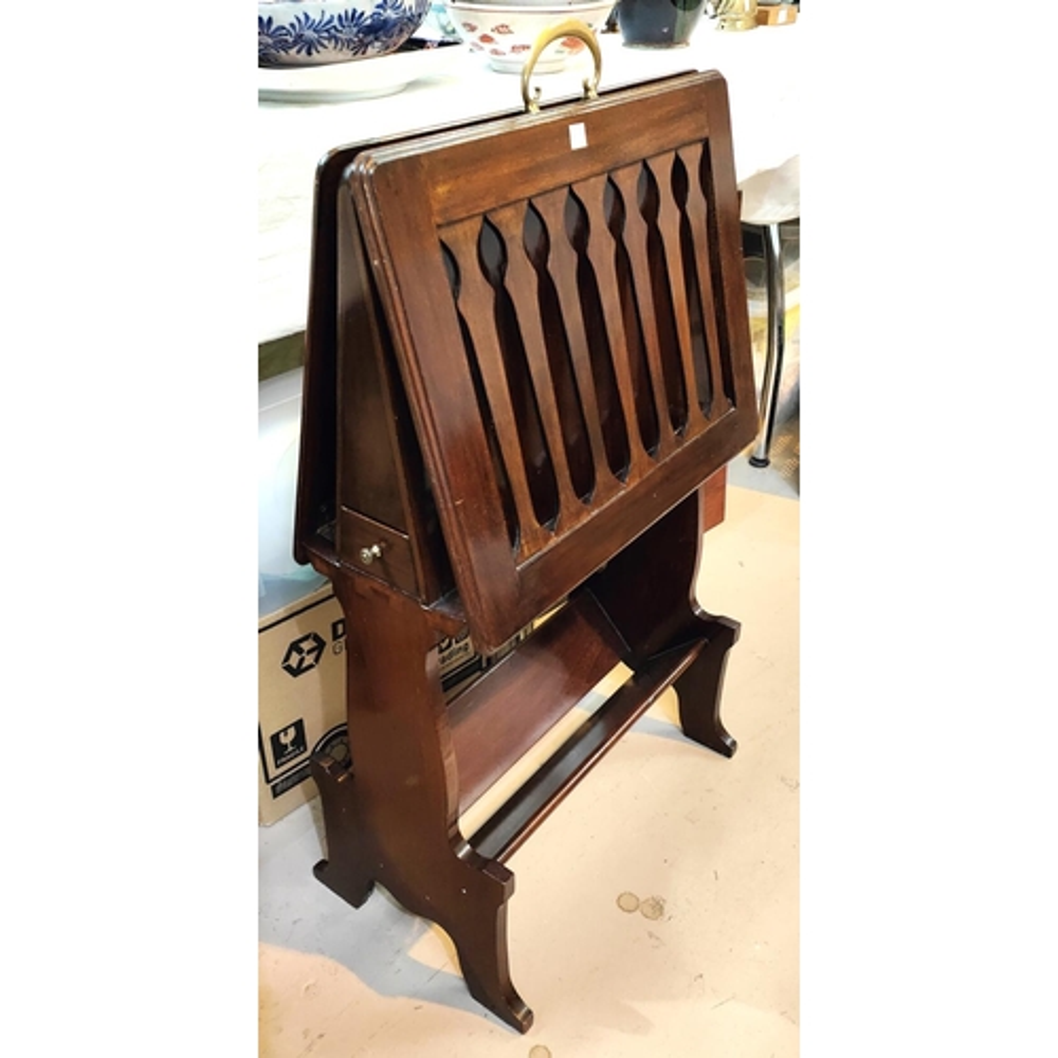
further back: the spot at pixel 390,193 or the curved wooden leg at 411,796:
The curved wooden leg at 411,796
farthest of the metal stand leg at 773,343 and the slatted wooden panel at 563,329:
The metal stand leg
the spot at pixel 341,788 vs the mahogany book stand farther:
The spot at pixel 341,788
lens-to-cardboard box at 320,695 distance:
5.3 ft
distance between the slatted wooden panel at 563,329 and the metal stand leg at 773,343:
3.6 ft
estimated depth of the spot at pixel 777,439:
8.1 ft
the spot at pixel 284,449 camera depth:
4.9 ft
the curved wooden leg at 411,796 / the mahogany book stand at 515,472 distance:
1.1 ft
